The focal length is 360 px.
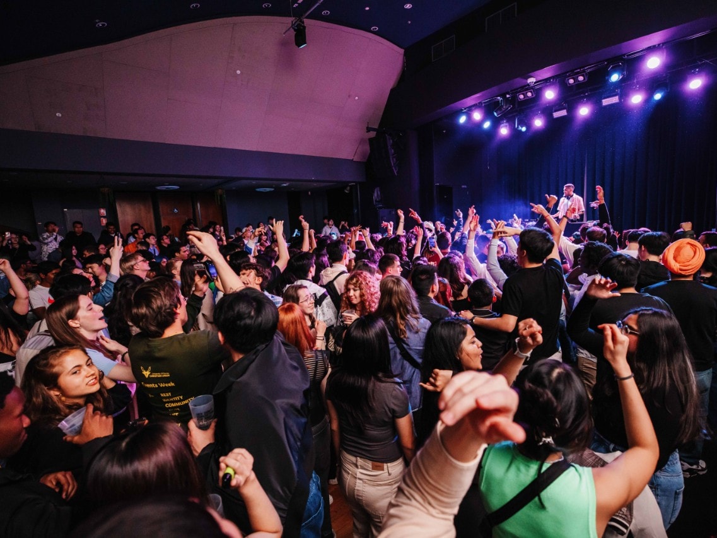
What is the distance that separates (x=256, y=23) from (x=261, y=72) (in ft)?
3.23

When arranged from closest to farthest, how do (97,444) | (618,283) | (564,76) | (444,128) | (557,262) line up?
(97,444)
(618,283)
(557,262)
(564,76)
(444,128)

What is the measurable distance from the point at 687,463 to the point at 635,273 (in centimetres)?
145

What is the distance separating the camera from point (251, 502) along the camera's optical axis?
1.04m

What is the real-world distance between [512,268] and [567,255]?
3.44 feet

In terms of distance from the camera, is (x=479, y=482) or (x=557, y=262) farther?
(x=557, y=262)

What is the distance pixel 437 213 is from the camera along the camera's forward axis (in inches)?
442

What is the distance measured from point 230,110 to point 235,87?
0.59 m

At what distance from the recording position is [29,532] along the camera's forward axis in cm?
90

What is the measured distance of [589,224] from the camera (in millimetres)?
6390

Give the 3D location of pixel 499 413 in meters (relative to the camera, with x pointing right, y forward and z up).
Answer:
(0.22, 0.55, -0.22)

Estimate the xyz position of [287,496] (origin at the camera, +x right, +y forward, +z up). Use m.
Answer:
(-0.26, 1.33, -0.83)

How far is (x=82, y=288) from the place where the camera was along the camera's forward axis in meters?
2.82

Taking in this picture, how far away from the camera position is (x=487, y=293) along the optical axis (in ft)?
8.62

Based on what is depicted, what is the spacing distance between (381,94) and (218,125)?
15.9 feet

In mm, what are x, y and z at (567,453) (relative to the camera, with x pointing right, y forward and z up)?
(599, 1011, -529)

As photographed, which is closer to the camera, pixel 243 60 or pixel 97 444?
pixel 97 444

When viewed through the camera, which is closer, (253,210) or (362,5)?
(362,5)

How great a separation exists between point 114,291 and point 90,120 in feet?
20.1

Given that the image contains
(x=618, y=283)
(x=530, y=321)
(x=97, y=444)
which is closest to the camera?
(x=97, y=444)

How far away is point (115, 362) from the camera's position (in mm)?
2105

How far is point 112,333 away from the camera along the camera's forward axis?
310cm

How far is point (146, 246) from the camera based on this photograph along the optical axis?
6.48 meters
